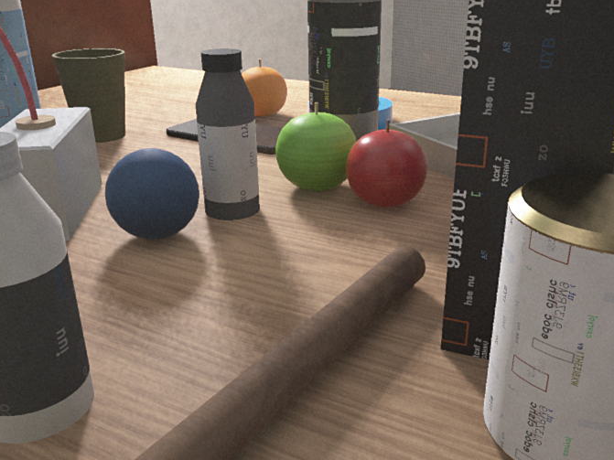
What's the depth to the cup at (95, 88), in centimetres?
67.9
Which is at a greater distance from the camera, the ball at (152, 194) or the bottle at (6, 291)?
ball
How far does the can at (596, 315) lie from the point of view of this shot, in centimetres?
20.9
